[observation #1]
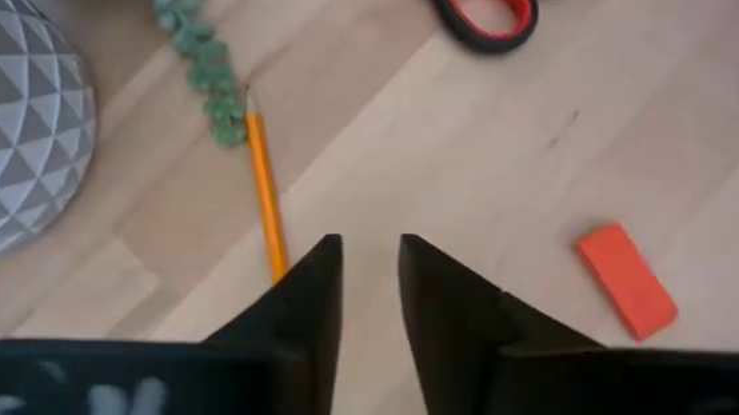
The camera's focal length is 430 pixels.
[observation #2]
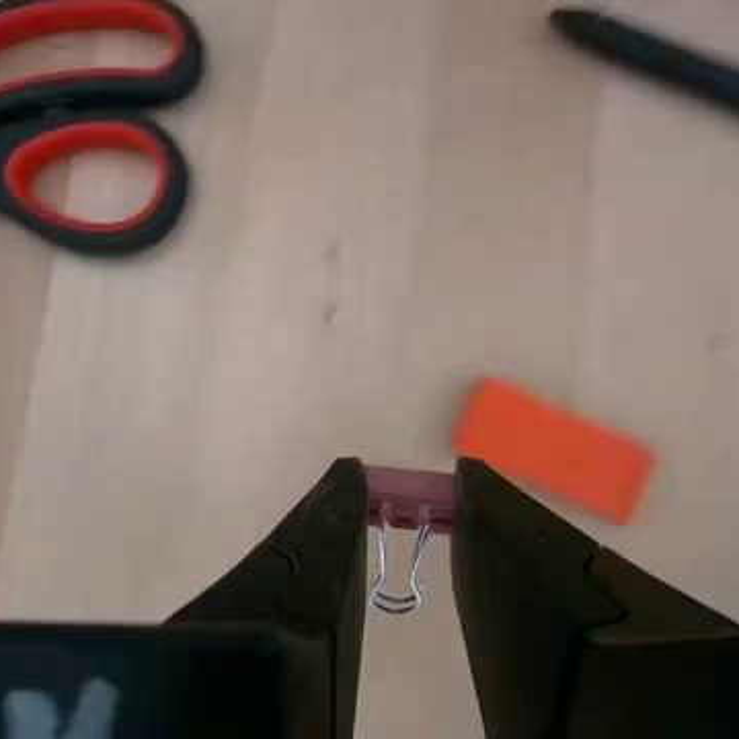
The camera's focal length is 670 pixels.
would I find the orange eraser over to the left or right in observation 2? Right.
